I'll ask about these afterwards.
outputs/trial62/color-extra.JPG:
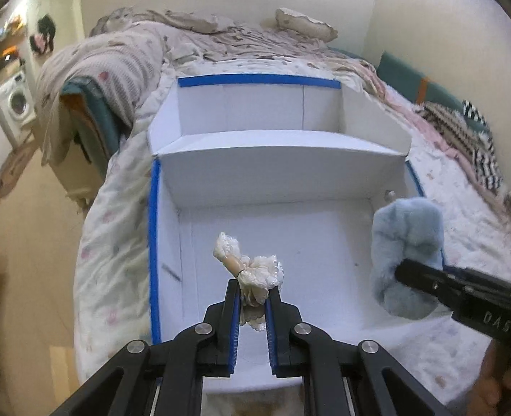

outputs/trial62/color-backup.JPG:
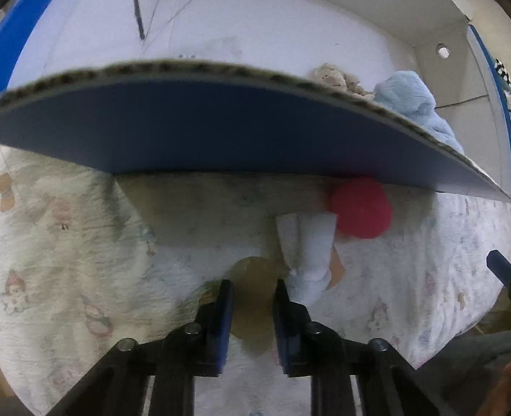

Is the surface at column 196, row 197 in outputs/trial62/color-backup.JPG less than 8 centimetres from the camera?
No
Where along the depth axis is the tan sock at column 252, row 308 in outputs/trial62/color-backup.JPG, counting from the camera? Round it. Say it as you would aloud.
Twelve centimetres
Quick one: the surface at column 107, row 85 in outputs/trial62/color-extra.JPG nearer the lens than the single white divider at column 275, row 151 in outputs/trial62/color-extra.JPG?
No
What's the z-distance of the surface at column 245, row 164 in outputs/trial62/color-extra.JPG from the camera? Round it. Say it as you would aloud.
Twenty-five centimetres
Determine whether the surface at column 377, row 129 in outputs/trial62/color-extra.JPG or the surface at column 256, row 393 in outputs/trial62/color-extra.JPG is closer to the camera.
The surface at column 256, row 393 in outputs/trial62/color-extra.JPG
